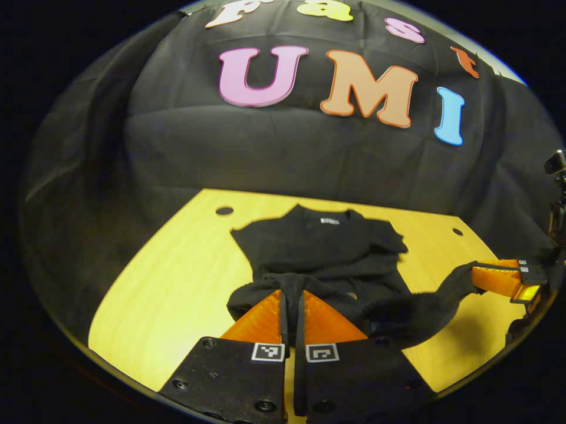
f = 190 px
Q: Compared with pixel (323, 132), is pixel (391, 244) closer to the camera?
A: yep
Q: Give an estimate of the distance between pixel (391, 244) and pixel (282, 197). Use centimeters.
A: 39.9
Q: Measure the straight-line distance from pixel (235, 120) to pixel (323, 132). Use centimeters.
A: 28.8
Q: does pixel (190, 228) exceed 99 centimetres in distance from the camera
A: nope
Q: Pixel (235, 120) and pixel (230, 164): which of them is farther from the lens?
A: pixel (230, 164)
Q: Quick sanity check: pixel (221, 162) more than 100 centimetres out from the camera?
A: nope
